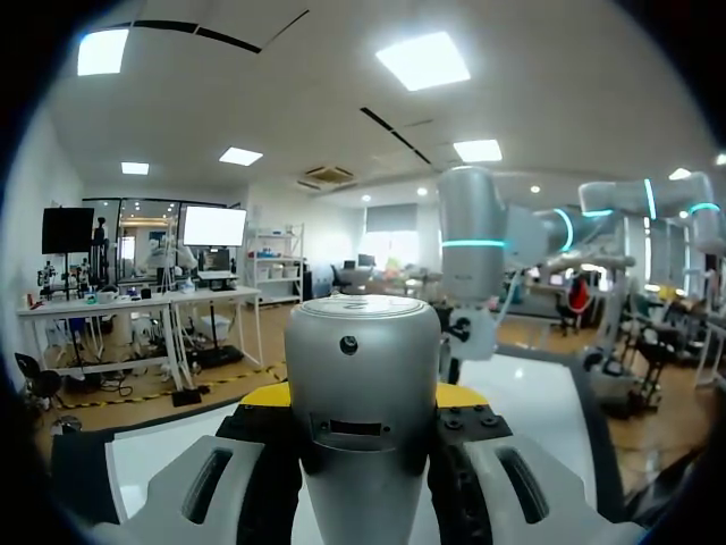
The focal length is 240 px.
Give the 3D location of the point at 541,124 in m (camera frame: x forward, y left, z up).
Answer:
(1.694, -1.903, 1.721)

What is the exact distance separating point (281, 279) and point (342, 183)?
2.348m

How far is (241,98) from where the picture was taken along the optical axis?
163.1 centimetres

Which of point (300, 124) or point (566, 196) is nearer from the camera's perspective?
point (300, 124)

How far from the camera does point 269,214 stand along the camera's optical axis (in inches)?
184.69

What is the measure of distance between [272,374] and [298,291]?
11.121 feet

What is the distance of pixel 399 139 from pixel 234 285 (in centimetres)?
259.9

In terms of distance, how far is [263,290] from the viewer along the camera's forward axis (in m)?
4.659

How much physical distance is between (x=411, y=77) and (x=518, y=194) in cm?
360.0

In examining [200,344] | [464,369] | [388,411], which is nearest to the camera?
[388,411]

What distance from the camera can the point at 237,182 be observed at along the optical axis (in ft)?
13.802

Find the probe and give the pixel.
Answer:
(362,342)

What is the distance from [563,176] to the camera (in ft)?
8.519

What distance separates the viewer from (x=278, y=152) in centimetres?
308.9

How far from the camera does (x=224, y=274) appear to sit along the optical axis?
1921mm

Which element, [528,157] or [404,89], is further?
[528,157]

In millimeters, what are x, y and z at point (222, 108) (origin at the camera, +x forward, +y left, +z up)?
(1718, 1559, 1848)

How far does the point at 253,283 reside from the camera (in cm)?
422.2
